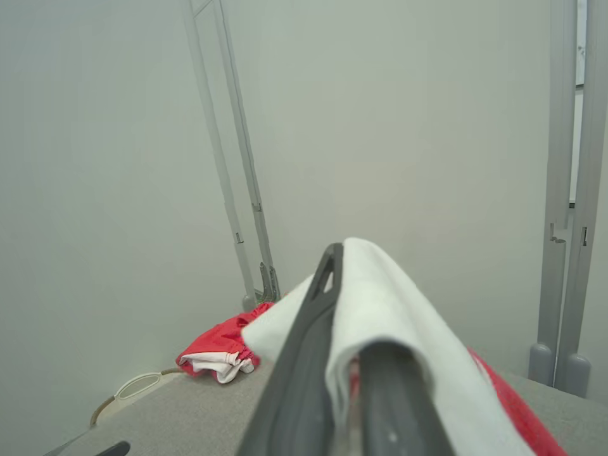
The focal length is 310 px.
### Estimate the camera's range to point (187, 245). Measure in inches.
37.1

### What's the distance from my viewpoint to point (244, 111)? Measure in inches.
45.0

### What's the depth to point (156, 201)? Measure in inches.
34.8

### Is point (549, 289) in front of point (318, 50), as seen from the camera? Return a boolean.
true

